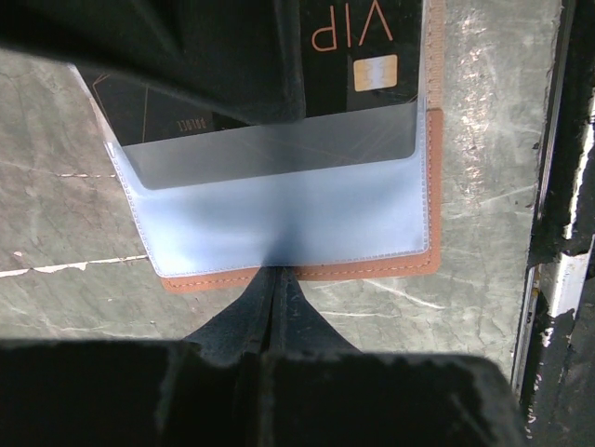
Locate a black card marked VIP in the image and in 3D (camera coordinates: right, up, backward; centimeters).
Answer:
[358,37], at (1.5, 4.6, -10.0)

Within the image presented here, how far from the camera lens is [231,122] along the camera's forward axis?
11.7 cm

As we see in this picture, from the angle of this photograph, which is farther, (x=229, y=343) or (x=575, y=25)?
(x=575, y=25)

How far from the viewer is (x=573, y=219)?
0.135 metres

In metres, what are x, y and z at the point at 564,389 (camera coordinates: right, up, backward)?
(0.119, -0.074, -0.176)

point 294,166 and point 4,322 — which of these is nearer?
point 294,166

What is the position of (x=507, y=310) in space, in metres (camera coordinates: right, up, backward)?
(0.083, -0.034, -0.158)

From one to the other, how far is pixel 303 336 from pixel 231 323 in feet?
0.056

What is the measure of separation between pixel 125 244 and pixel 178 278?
25mm

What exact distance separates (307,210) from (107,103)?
0.067 m

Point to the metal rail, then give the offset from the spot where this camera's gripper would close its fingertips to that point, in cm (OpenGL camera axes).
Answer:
(553,233), offset (9.6, 1.5, 1.0)

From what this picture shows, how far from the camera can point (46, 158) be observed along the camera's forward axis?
5.36 inches

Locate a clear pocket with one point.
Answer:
(293,214)

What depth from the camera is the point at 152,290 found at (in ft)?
0.535

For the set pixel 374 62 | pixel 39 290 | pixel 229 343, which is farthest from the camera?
pixel 39 290

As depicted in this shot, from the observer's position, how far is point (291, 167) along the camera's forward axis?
0.405 ft

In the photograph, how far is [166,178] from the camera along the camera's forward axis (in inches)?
5.04

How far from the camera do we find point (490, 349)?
0.169 metres

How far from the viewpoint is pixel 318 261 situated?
14.3cm

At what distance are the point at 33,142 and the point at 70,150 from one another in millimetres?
13
